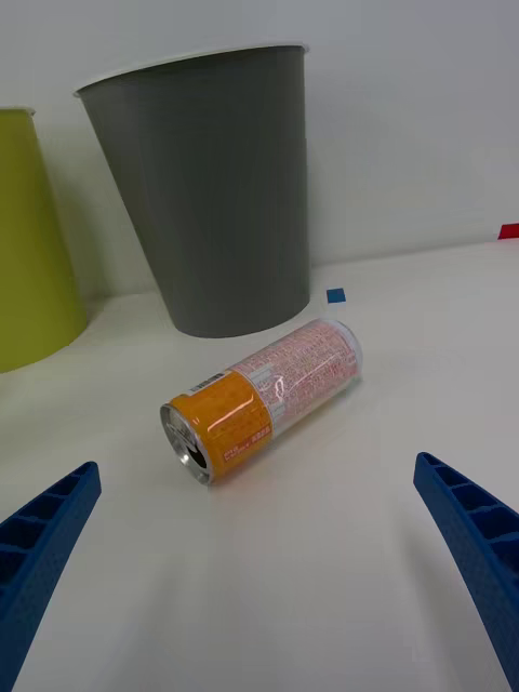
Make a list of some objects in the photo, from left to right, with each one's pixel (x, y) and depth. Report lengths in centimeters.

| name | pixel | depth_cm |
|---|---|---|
| yellow-green trash bin | [42, 309] | 43.3 |
| gray trash bin | [205, 155] | 32.5 |
| orange beverage can | [213, 427] | 22.7 |
| blue tape piece | [334, 295] | 46.1 |

